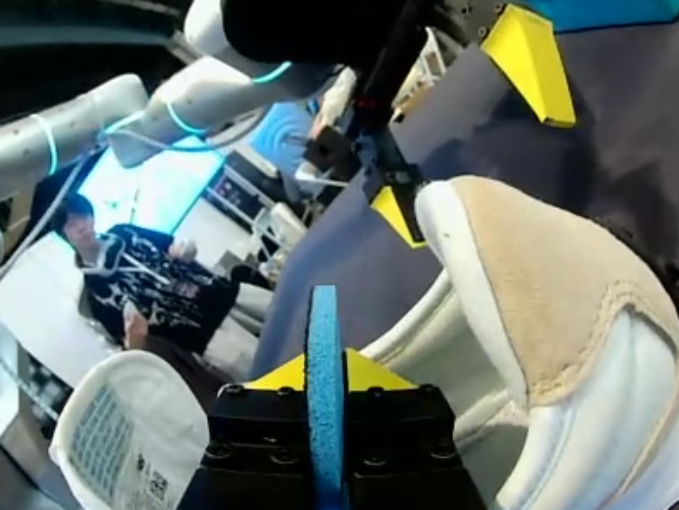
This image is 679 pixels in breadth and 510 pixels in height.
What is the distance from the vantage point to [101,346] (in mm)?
2468

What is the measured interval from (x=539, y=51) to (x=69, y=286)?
3.50m

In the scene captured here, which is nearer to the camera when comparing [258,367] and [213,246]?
[258,367]

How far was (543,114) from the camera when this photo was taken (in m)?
0.09

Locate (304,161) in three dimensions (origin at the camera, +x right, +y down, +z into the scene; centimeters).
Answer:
(-26.7, -71.8, 273.6)

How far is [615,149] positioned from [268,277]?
11.159 ft

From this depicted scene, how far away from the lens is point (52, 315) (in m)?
2.27

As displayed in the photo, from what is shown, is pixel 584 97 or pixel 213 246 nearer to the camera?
pixel 584 97

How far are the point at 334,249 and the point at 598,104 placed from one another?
0.44 m

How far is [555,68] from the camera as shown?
0.300 ft

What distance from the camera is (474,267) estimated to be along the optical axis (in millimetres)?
65

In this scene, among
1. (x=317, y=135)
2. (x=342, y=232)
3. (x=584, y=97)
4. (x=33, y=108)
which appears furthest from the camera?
(x=33, y=108)

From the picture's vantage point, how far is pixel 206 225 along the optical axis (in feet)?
11.90

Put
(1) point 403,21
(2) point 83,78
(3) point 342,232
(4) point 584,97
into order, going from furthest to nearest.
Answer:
(2) point 83,78 > (3) point 342,232 > (4) point 584,97 > (1) point 403,21

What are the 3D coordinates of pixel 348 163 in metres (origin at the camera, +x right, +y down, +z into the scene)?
(0.064, -0.661, 2.576)

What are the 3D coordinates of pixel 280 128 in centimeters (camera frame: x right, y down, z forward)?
(-49.3, -104.9, 288.7)

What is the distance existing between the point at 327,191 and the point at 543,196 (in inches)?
105.96

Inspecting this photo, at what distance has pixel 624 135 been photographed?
170 millimetres

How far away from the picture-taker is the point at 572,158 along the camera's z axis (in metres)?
0.21

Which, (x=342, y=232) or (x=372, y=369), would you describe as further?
(x=342, y=232)

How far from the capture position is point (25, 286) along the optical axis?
7.245 feet

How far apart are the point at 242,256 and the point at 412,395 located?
150.53 inches

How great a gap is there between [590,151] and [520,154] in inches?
3.16
